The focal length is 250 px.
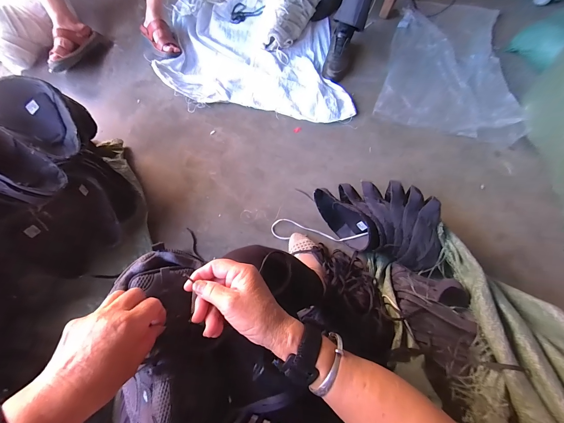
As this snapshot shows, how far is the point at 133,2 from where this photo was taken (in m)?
1.29

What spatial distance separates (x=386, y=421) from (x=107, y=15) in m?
1.88

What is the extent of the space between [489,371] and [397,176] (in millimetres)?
605

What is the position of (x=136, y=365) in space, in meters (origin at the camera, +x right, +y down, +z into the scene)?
(-0.149, 0.157, 0.260)

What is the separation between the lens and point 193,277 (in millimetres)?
303

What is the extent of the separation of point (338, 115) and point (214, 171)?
1.758 feet

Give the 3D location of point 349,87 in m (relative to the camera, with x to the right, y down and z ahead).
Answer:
(0.296, -0.545, 1.113)

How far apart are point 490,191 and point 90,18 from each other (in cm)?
199.6

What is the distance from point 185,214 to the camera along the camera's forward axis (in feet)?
2.77

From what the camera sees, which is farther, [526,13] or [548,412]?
[526,13]

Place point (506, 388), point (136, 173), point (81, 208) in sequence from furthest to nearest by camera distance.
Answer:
point (136, 173)
point (81, 208)
point (506, 388)

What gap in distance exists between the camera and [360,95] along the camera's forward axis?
1.09 metres

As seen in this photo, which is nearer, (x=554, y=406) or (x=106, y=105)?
(x=554, y=406)

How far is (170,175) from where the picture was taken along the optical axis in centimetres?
90.4

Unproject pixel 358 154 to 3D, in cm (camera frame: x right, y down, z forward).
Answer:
(29.1, -21.6, 97.0)

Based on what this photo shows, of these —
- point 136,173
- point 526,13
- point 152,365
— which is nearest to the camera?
point 152,365

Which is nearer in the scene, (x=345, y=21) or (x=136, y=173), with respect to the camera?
(x=136, y=173)

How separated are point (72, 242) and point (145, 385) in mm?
573

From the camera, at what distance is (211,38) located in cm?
115.8

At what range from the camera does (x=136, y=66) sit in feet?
3.57

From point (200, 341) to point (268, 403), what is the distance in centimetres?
11.5

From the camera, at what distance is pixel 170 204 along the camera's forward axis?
856 mm

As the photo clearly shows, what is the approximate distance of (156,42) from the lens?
1066mm
